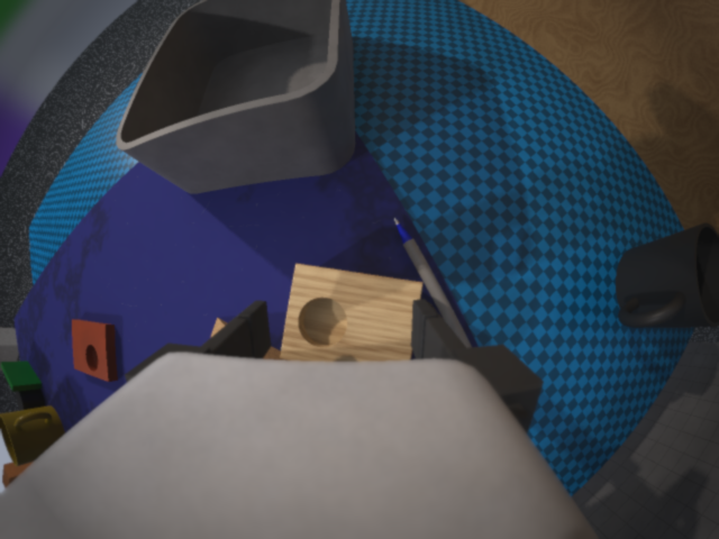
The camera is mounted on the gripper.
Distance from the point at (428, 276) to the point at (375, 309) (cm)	5
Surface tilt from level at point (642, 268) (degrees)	90
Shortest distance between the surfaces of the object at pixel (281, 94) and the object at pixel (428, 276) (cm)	6
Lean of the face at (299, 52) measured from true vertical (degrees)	90
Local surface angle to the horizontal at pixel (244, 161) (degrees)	90
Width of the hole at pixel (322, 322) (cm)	3
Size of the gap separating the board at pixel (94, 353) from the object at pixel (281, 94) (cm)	16
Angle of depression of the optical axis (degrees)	80
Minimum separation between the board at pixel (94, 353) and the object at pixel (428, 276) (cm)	29
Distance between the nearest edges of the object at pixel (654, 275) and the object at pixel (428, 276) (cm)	11
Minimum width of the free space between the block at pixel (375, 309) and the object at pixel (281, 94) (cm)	7
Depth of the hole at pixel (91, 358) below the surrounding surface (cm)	1
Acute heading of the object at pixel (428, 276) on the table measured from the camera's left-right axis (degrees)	63
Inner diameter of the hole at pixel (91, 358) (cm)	3
